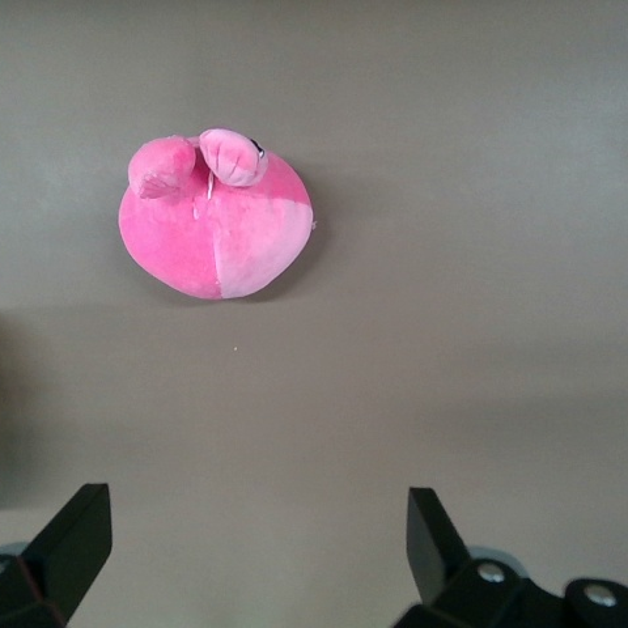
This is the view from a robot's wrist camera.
With the gripper as reference, the toy at (213, 209) sits to the left.
The remaining forward travel before the fingers are even with the toy at (213, 209) is 28 centimeters.
For the fingers to point right at the toy at (213, 209), the wrist-cam view says move up.
